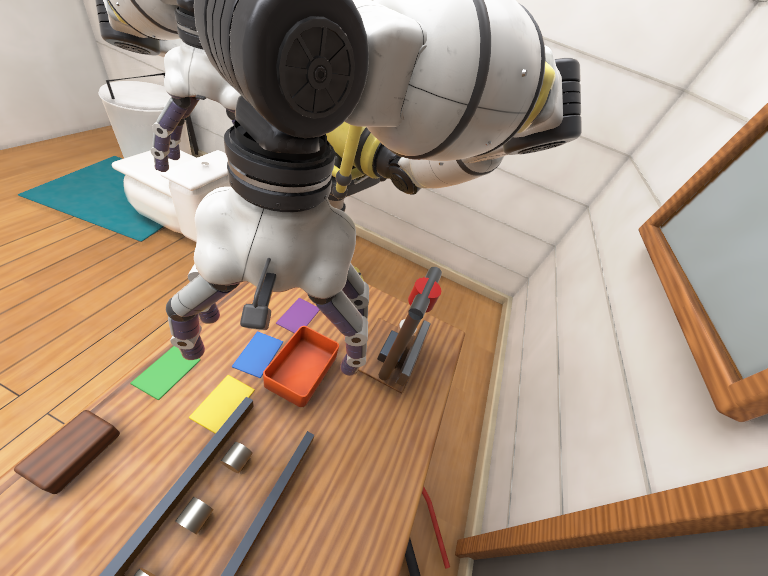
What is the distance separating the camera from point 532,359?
136.8cm

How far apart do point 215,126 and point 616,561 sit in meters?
2.800

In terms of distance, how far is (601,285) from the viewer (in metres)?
1.120

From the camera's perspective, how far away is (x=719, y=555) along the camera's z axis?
45.7cm

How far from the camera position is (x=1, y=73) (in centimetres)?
179.1

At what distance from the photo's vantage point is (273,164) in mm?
219

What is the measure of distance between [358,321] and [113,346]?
58.23 inches

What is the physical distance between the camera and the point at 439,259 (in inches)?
83.26

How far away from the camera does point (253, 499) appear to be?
0.461 metres

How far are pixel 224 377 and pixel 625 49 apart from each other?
5.776 feet

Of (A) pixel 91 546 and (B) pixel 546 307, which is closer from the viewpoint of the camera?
(A) pixel 91 546

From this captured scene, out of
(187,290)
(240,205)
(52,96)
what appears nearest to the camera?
(240,205)

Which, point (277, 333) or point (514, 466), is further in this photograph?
point (514, 466)

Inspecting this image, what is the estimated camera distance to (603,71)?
1.257 metres

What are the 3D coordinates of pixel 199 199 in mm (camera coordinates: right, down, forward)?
(-923, -443, 1544)

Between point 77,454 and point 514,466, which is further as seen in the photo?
point 514,466

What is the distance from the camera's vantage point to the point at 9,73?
181.9 cm

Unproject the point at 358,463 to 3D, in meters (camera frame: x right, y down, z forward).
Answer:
(-0.044, 0.301, 0.529)

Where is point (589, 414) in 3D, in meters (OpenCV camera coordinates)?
(0.580, 0.357, 0.870)

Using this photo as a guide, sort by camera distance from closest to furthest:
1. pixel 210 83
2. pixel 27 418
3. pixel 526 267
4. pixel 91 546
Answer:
pixel 91 546 < pixel 210 83 < pixel 27 418 < pixel 526 267

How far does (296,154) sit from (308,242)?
0.256ft

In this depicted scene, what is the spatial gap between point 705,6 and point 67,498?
2085 millimetres

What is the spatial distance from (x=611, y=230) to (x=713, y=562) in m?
1.091
